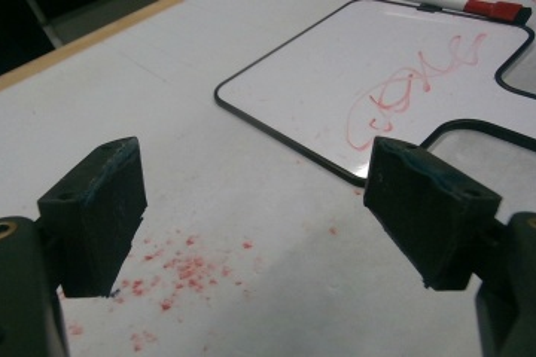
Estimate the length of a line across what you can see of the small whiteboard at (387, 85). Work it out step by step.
True span ≈ 19.3 cm
Edge pixels: (239, 117), (512, 60)
Span in pixels = √((512 − 239)² + (117 − 60)²) = 279 px
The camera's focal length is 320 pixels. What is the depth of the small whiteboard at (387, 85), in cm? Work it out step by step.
Distance from the camera = focal length × true span ÷ span in pixels = 320 × 19.3 ÷ 279 = 22.1 cm
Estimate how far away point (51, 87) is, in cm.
33.5
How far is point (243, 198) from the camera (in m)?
0.192
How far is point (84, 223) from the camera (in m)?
0.074
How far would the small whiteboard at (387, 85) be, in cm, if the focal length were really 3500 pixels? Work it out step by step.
Distance from the camera = focal length × true span ÷ span in pixels = 3500 × 19.3 ÷ 279 = 242.1 cm
